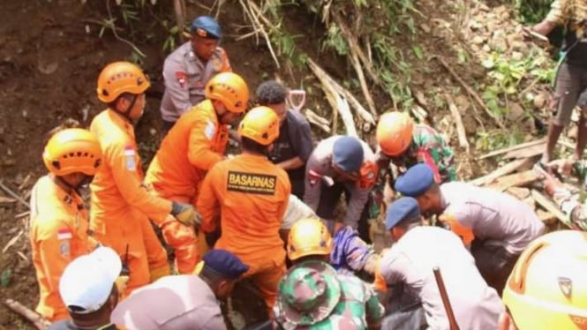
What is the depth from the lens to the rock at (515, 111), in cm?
855.5
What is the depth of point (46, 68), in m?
6.71
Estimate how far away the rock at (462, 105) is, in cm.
848.4
